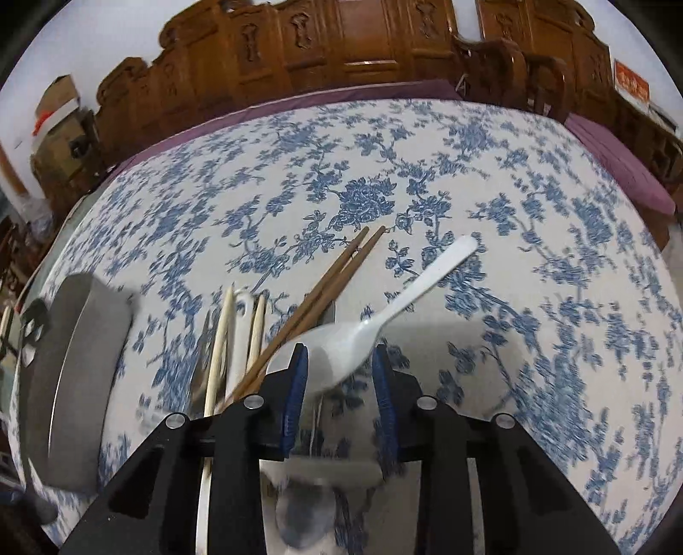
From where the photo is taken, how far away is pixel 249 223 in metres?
0.22

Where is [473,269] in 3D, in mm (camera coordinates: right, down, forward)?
(87, -12, 156)

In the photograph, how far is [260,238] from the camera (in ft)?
0.68

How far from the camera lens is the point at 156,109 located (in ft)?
2.94

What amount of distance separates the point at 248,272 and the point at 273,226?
1.86 inches

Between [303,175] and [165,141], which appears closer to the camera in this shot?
[303,175]

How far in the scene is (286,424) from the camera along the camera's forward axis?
7.5 cm

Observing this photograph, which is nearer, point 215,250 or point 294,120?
point 215,250

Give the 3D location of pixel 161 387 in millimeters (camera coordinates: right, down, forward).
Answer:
(-127, 71, 146)

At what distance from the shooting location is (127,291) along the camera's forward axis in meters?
0.21

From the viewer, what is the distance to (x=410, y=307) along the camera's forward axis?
0.494 ft

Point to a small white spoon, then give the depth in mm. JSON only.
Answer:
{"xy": [384, 312], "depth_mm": 148}

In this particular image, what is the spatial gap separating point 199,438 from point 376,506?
0.09 meters

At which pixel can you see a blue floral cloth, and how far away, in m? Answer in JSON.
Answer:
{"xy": [384, 171], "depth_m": 0.228}

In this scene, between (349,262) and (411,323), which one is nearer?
(411,323)

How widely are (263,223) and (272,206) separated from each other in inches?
0.82

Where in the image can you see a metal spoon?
[305,525]

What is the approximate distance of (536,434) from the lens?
0.09m

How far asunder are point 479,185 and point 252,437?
9.63 inches

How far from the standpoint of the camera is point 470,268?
157mm
